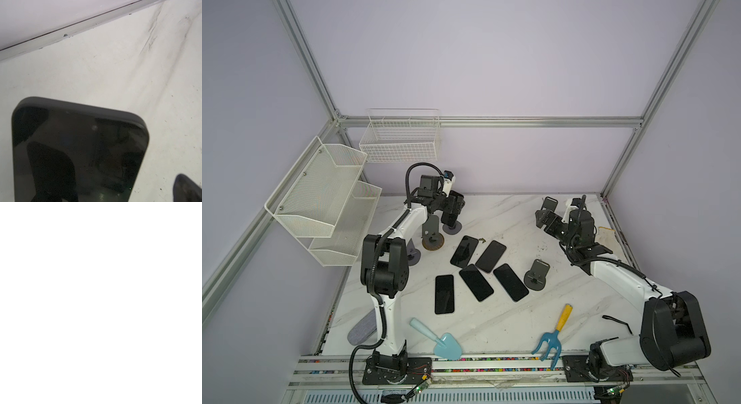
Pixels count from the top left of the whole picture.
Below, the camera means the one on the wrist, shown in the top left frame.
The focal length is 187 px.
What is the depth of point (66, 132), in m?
0.10
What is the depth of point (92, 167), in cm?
10.4
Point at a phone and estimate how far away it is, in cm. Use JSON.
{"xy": [80, 145], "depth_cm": 9.8}
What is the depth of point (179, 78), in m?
0.30
